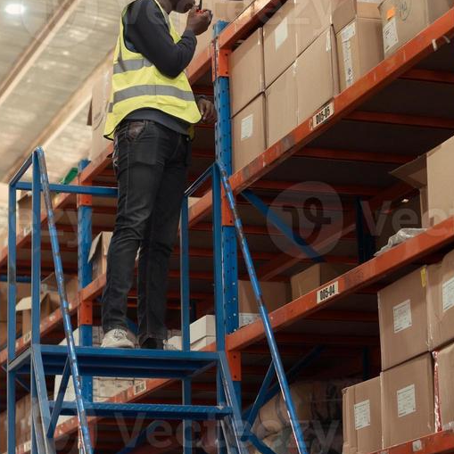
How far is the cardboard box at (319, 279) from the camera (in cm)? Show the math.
Edges: (290, 298), (352, 265)
Real size ≈ 38.2 cm
Size in the image = √((352 − 290)² + (298 − 265)²) = 70 px
Focal length ≈ 1280 px
Depth = focal length × real size / size in the image = 1280 × 38.2 / 70 = 698.5 cm
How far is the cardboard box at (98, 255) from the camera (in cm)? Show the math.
Edges: (102, 231), (94, 279)
Real size ≈ 35.5 cm
Size in the image = √((102 − 94)² + (279 − 231)²) = 49 px
Depth = focal length × real size / size in the image = 1280 × 35.5 / 49 = 927.3 cm
